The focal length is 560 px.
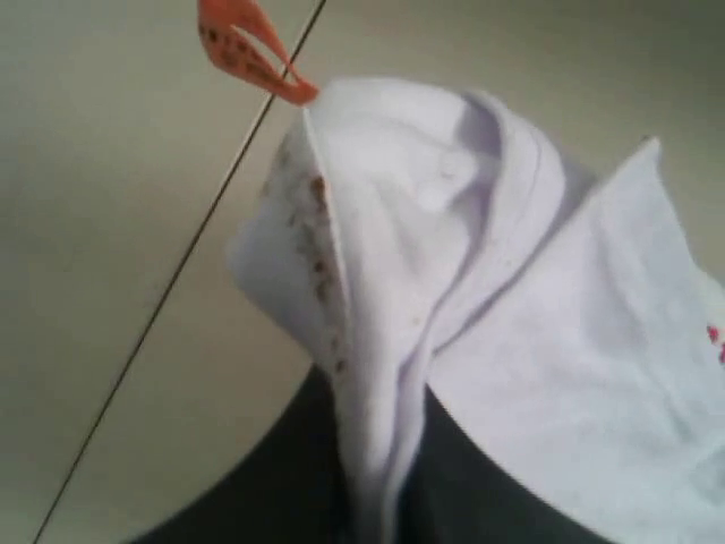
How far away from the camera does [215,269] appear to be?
349 millimetres

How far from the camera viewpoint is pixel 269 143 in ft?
1.272

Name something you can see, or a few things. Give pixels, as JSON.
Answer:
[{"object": "red chest band", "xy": [716, 338]}, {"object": "orange neck tag", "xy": [245, 45]}, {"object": "white T-shirt", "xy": [408, 261]}]

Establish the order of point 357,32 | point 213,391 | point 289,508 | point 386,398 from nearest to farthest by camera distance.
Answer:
1. point 289,508
2. point 386,398
3. point 213,391
4. point 357,32

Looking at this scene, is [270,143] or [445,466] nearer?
[445,466]

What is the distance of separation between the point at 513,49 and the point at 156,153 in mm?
267

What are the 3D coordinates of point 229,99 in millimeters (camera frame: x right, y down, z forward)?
(-95, -107, 406)

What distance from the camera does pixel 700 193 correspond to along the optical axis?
0.352m

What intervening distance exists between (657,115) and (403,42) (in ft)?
0.606

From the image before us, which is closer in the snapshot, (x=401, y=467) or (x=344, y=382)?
(x=401, y=467)

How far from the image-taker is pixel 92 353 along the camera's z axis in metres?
0.330

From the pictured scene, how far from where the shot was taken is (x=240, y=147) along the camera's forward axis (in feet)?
1.267

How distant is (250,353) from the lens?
326 mm

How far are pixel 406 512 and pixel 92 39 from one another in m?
0.467

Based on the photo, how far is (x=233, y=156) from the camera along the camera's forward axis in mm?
383

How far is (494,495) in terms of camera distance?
0.068 meters

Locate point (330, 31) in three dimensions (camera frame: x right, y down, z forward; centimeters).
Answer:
(-2.3, -16.4, 42.7)

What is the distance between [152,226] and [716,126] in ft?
1.237
